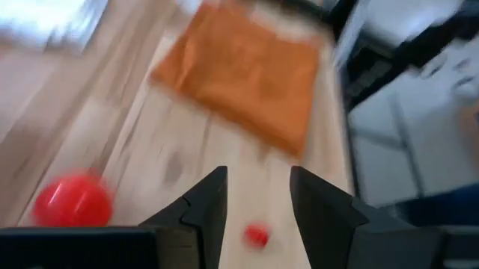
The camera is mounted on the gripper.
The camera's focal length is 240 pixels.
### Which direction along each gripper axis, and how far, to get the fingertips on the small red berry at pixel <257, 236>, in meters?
Using the gripper's own axes, the move from the fingertips to the small red berry at pixel <257, 236> is 0.006 meters right, 0.129 meters down and 0.105 meters forward.

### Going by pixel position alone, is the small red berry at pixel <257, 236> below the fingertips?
Yes.

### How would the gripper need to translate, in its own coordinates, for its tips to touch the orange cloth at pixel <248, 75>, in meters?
0.001 meters left, 0.017 meters up and 0.280 meters forward, gripper frame.

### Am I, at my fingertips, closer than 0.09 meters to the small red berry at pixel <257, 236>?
No

